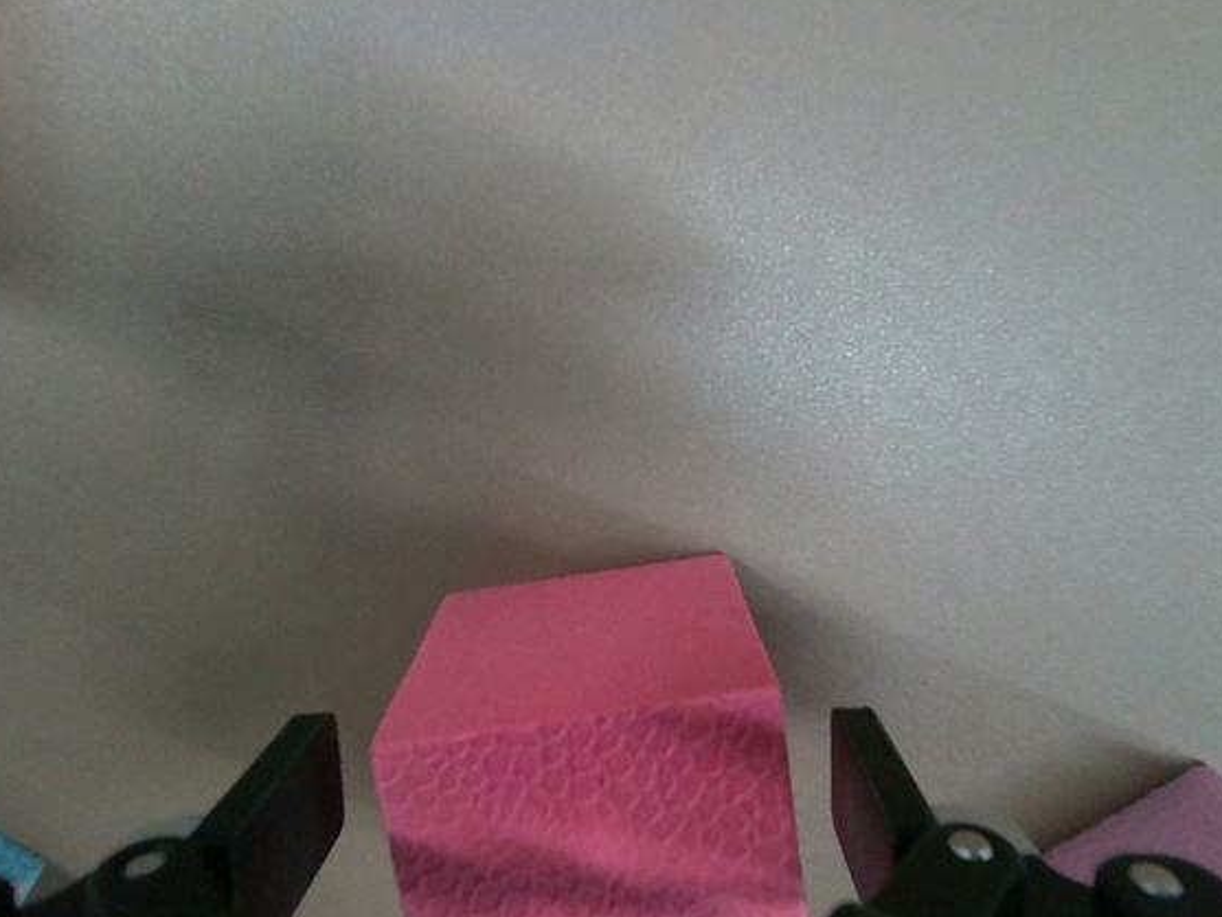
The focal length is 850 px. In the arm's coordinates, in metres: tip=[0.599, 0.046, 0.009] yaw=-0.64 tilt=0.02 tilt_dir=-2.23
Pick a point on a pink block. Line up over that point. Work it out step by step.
Pink block: at (582, 766)
Spot straight below the gripper: (587, 722)
Offset right in the picture ≈ 0.002 m
Offset up in the picture ≈ 0.015 m, after correcting for the viewing angle (in raw pixels, the point is below the landing spot)
Picture right, in the arm's axes = (cos(yaw), sin(yaw)) = (cos(-0.64), sin(-0.64)) = (0.802, -0.597)
Picture up, in the arm's axes = (-sin(yaw), cos(yaw)) = (0.597, 0.802)
Move = offset right · picture right + offset up · picture up = 0.002 · (0.802, -0.597) + 0.015 · (0.597, 0.802) = (0.011, 0.011) m
Target = tip + move = (0.599, 0.046) + (0.011, 0.011) = (0.610, 0.057) m
Length of the move = √(0.011² + 0.011²) = 0.016 m
Lined up to begin with (within 0.02 m)? 0.016 < 0.02, so yes
